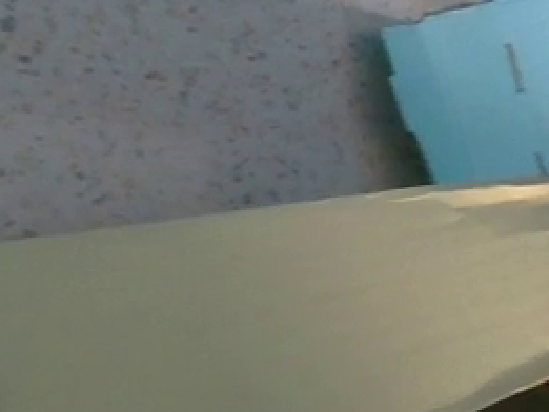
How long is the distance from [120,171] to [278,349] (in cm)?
12.0

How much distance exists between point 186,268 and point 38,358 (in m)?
0.025

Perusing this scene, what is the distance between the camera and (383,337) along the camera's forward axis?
0.121m

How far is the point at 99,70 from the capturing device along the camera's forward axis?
0.217 meters

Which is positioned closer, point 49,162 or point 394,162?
point 49,162

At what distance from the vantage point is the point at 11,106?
0.200 metres

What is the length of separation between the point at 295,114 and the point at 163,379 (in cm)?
16.9

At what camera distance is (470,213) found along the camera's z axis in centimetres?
14.9

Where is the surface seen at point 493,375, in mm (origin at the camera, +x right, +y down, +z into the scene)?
(32, 25, 128)

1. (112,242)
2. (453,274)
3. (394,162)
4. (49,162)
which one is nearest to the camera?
(112,242)

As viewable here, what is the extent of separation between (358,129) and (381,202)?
13.9 cm

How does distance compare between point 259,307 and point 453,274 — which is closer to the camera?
point 259,307

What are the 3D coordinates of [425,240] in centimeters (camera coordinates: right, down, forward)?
(2.4, 0.5, 13.8)

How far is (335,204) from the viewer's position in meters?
0.133

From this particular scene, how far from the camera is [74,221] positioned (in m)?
0.209

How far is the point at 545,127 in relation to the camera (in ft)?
1.112

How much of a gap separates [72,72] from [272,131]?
2.66 inches

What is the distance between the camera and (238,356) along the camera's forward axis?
106 millimetres

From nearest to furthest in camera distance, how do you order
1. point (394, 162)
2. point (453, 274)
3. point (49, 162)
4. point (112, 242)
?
1. point (112, 242)
2. point (453, 274)
3. point (49, 162)
4. point (394, 162)

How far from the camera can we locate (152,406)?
0.096 meters

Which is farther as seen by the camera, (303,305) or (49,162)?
(49,162)

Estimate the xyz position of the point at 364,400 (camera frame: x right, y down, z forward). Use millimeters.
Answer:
(12, 26, 113)

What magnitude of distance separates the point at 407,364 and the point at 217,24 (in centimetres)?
14.9
